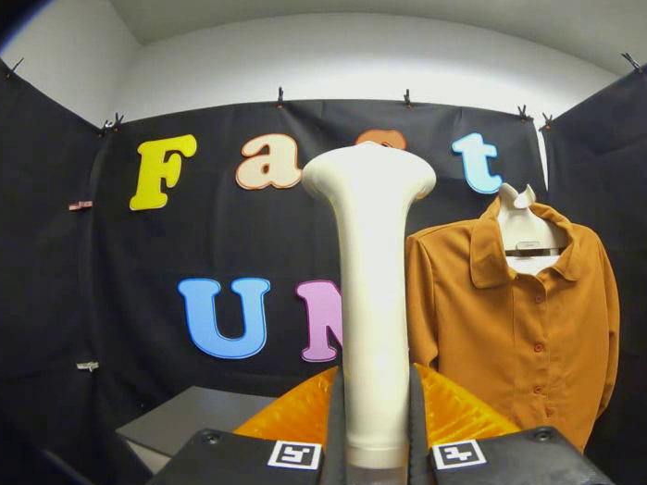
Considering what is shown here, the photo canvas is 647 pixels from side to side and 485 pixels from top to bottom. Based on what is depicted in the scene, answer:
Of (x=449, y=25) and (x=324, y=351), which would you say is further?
(x=449, y=25)

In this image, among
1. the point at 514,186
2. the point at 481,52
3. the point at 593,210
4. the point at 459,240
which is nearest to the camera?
the point at 459,240

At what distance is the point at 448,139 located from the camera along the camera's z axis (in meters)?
1.09

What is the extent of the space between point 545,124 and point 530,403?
4.760 feet

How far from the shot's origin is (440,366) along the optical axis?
1.317 ft

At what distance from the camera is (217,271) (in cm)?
97.4

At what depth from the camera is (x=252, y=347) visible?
3.058 feet

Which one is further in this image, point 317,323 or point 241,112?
point 241,112

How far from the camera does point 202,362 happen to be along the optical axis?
36.31 inches

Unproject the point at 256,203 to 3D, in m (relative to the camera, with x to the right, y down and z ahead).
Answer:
(-0.233, -0.153, 1.021)

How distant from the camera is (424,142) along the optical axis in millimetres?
1088

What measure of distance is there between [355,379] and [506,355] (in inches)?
16.00

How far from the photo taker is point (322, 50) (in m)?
1.19

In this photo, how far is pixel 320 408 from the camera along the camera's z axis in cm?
9.9

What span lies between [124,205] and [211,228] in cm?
42.7

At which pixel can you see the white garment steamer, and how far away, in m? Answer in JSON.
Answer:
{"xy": [372, 285], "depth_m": 0.130}

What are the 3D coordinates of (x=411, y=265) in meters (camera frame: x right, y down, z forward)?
(0.137, 0.041, 0.461)

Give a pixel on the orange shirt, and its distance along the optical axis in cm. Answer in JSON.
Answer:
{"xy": [521, 322], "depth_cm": 39.1}

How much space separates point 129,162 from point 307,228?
84.0cm
